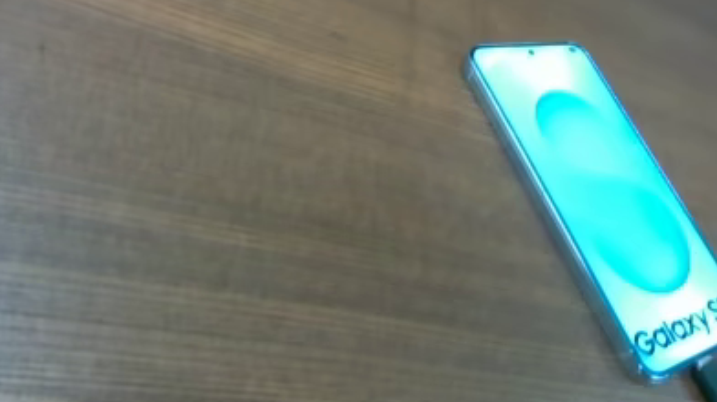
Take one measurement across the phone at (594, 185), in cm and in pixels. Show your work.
Actual size ≈ 14.6 cm
Edges: (508, 44), (701, 359)
Apparent size = sqrt((701 - 508)^2 + (359 - 44)^2) = 369 px
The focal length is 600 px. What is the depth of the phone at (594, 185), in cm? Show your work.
Distance = focal length * actual size / apparent size = 600 * 14.6 / 369 = 23.7 cm
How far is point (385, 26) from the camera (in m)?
0.235
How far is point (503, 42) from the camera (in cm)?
26.3
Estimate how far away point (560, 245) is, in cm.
21.7
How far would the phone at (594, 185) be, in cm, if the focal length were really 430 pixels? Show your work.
Distance = focal length * actual size / apparent size = 430 * 14.6 / 369 = 17.0 cm
